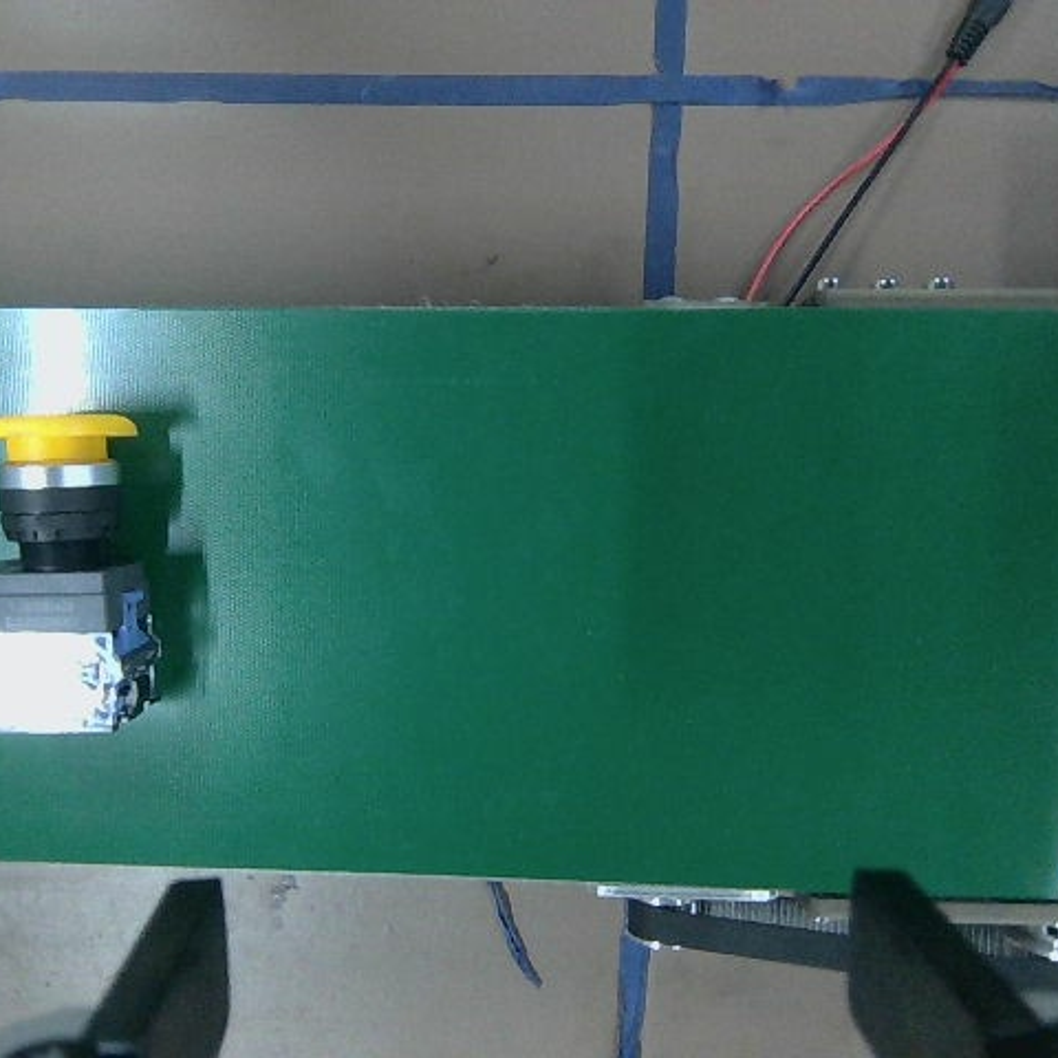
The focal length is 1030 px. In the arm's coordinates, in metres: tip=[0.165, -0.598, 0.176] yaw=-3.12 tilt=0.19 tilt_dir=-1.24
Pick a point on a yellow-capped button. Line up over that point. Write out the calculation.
Yellow-capped button: pixel (38, 439)
Spot straight below the gripper: (529, 777)
Offset right in the picture ≈ -0.118 m
Offset up in the picture ≈ 0.089 m
Picture right, in the arm's axes = (cos(yaw), sin(yaw)) = (cos(-3.12), sin(-3.12)) = (-1.000, -0.022)
Picture up, in the arm's axes = (-sin(yaw), cos(yaw)) = (0.022, -1.000)
Move = offset right × picture right + offset up × picture up = -0.118 × (-1.000, -0.022) + 0.089 × (0.022, -1.000) = (0.120, -0.086) m
Target = tip + move = (0.165, -0.598) + (0.120, -0.086) = (0.285, -0.684) m
Length of the move = √(0.120² + (-0.086)²) = 0.148 m
Lined up before moving (within 0.02 m)? 0.148 ≥ 0.02, so no
